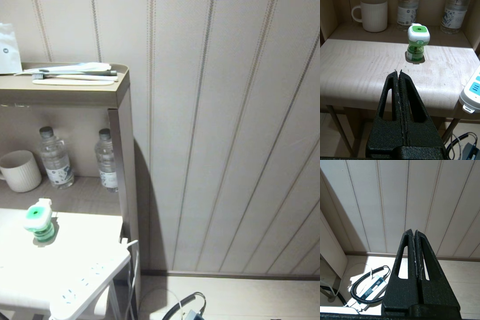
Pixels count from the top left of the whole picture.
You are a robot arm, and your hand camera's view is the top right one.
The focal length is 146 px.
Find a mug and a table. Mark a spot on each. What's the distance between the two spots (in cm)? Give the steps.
Mug: at (373, 14), depth ~ 47.1 cm
Table: at (336, 73), depth ~ 36.1 cm
Gap across the image ~ 21.4 cm
Depth gap = 47.1 - 36.1 = 11.0 cm
Total distance = sqrt(gap across the image**2 + depth gap**2) = sqrt(21.4**2 + 11.0**2) = 24.1 cm
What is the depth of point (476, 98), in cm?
26.3
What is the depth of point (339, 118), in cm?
108.9
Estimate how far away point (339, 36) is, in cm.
49.6
